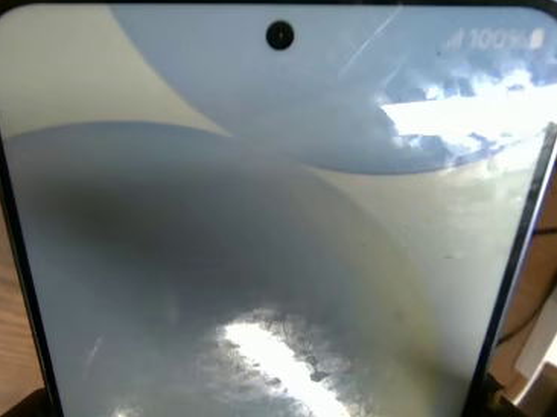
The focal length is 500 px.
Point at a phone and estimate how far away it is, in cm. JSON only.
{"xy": [276, 143], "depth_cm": 6.6}
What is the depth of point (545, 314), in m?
0.519
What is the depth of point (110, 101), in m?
0.064
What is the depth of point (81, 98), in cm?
6.3
